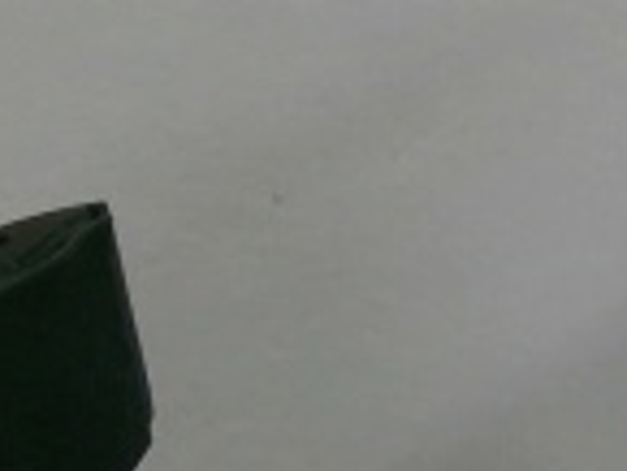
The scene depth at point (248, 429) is 16 cm.
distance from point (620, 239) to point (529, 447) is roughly 4 cm
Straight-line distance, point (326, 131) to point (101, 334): 10 cm.
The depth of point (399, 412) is 16 cm.
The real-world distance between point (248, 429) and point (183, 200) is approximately 5 cm.
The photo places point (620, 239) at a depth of 17 cm.
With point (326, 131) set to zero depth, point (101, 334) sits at -10 cm.
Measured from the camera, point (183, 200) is 18 cm away.
